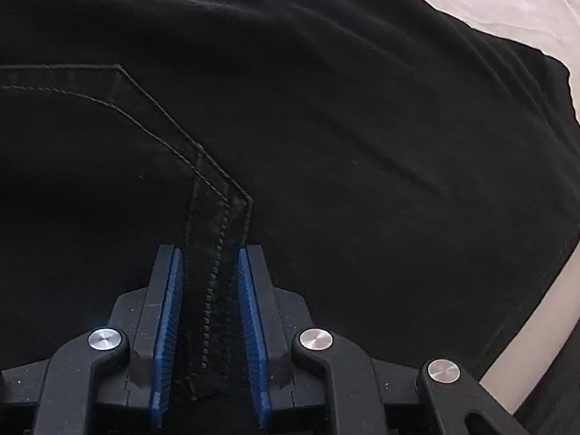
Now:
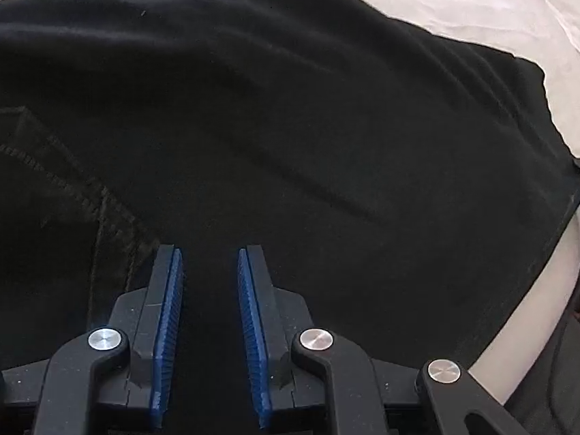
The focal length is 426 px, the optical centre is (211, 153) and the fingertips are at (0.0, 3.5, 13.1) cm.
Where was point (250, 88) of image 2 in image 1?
[323, 63]
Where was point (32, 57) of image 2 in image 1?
[130, 10]
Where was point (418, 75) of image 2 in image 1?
[462, 64]
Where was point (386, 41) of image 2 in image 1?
[434, 31]
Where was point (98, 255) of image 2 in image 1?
[193, 209]
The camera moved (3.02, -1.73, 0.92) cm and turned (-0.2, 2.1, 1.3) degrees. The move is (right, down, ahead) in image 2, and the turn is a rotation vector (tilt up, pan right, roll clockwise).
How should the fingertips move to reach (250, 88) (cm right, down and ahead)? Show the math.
Match in image 1: (323, 63)
Lens distortion: too large to triangulate
Estimated depth ≈ 17.2 cm
Right of the camera = (x - centre x) × depth / focal length = (250 - 211) × 17.2 / 426 = 1.6 cm
Down from the camera = (y - centre y) × depth / focal length = (88 - 153) × 17.2 / 426 = -2.6 cm
From the fingertips = (right, down, depth) - fingertips = (1.6, -2.6, 17.2) - (0.0, 3.5, 13.1) = (1.6, -6.1, 4.1) cm
Between the fingers? no
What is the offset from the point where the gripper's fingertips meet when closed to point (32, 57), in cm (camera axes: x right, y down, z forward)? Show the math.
Match in image 1: (130, 10)
Lens distortion: too large to triangulate
Estimated depth ≈ 13.7 cm
Right of the camera ≈ -6.3 cm
Down from the camera ≈ -3.3 cm
From the fingertips = (right, down, depth) - fingertips = (-6.3, -3.3, 13.7) - (0.0, 3.5, 13.1) = (-6.3, -6.8, 0.6) cm
Between the fingers? no
